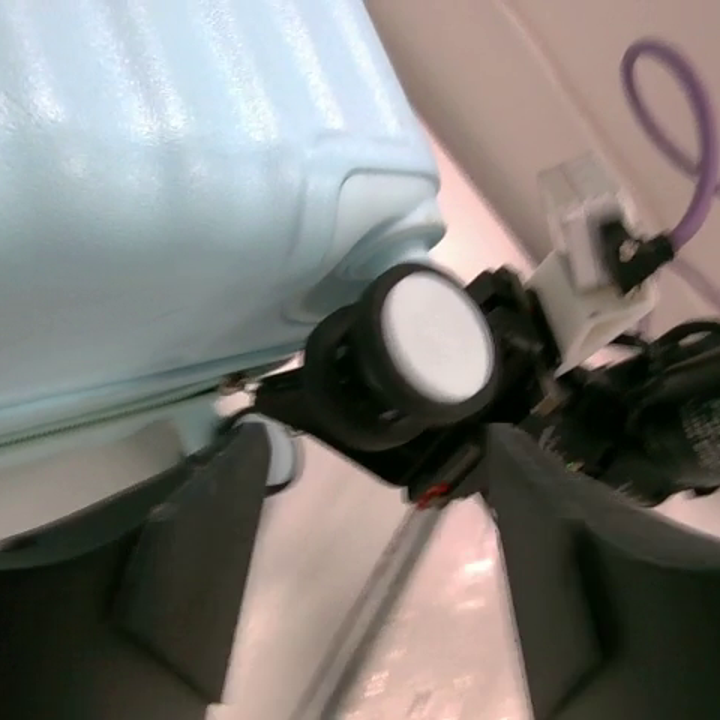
> From the viewpoint of someone facing the lens, which side is the shell @ 108,195 on when compared to the wheel @ 434,338, right or left?
right
> Of the wheel @ 434,338 or the shell @ 108,195, which would a right-moving sweep hit last?
the wheel
> Once the picture is rotated 180 degrees, which would have the larger top-origin y pixel value, the wheel @ 434,338 or the shell @ 108,195?
the shell
